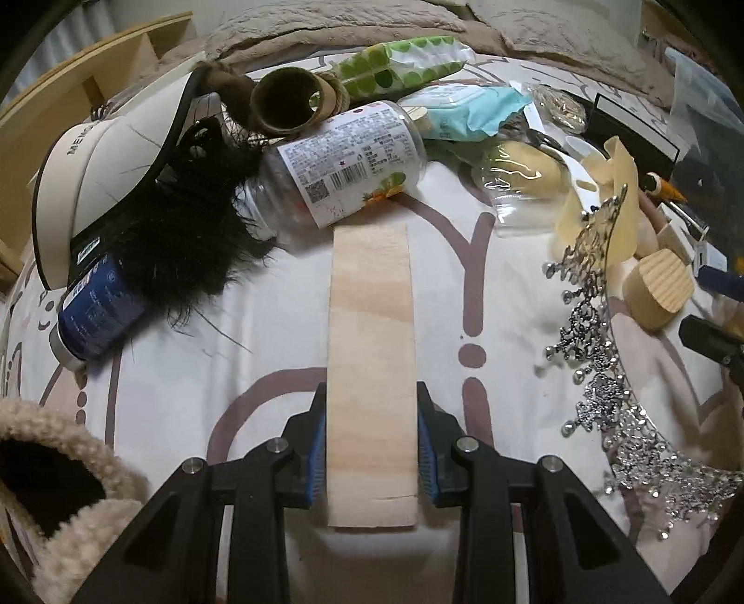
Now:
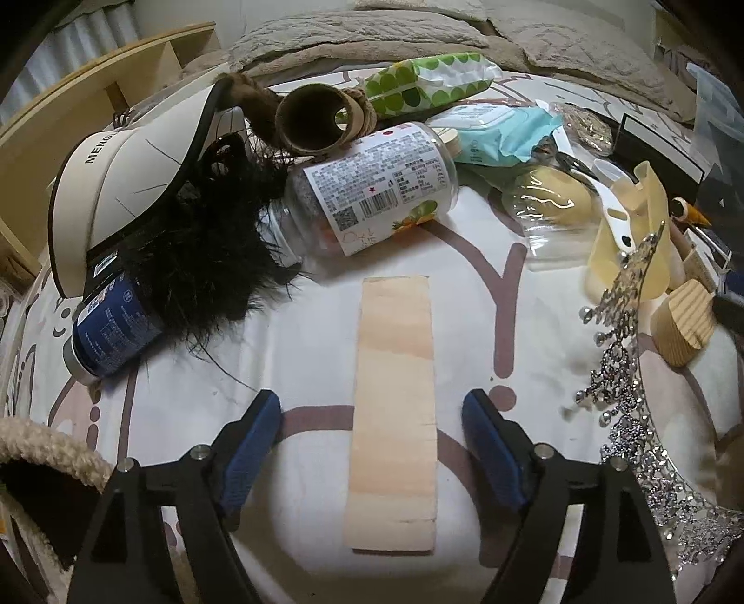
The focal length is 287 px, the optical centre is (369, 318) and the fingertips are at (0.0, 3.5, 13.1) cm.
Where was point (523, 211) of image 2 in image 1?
[491, 182]
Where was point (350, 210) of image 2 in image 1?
[321, 183]
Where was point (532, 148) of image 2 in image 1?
[500, 124]
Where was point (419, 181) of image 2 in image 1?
[387, 155]
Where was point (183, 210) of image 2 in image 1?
[163, 193]
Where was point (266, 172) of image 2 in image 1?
[242, 153]
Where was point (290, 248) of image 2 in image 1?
[265, 222]
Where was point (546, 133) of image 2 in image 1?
[515, 109]
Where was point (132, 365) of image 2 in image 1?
[117, 346]
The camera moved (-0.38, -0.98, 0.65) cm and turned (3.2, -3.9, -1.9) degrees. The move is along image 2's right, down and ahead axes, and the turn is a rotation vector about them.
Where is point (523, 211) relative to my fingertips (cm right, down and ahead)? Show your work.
Match in image 1: (491, 182)
Lens distortion: too large to triangulate
Estimated depth ≈ 16.7 cm
Right of the camera ≈ 10.7 cm
Down from the camera ≈ -7.4 cm
Offset = (right, down, depth) − fingertips = (10.7, -7.4, 16.7) − (0.0, 3.5, 13.1) = (10.7, -10.9, 3.6) cm
Between the fingers? no
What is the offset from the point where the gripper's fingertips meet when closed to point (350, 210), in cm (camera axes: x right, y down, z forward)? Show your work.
Match in image 1: (321, 183)
Lens distortion: small
Without the rotation = (321, 183) rotated by (-3.2, 3.9, 1.9) degrees = (346, 202)
Parallax in y = 202 − 210 = -8 px, too small to triangulate
Estimated depth ≈ 14.0 cm
Right of the camera ≈ -1.0 cm
Down from the camera ≈ -5.6 cm
Offset = (right, down, depth) − fingertips = (-1.0, -5.6, 14.0) − (0.0, 3.5, 13.1) = (-1.0, -9.1, 0.9) cm
Between the fingers? no
